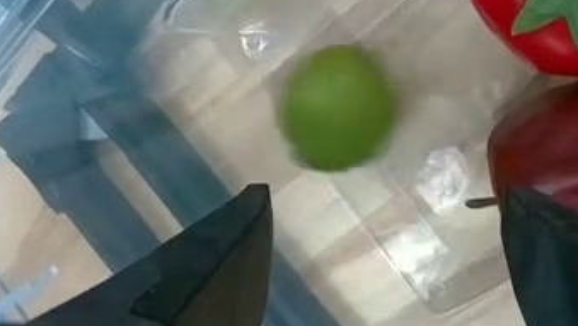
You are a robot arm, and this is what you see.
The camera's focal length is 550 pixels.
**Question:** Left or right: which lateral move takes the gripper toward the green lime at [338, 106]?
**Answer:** Left.

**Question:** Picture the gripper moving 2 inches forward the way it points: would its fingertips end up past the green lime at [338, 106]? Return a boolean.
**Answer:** False

